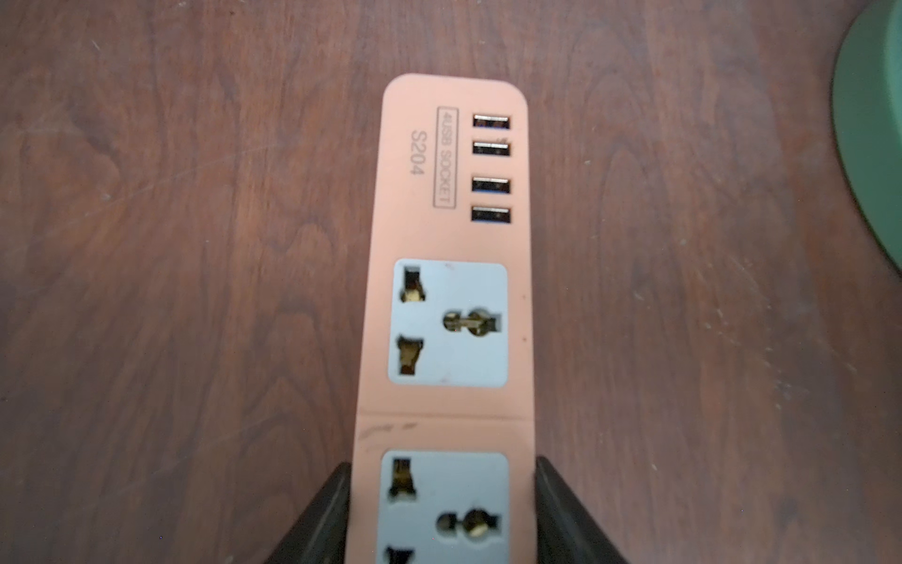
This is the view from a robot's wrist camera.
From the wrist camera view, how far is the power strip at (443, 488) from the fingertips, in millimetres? 9
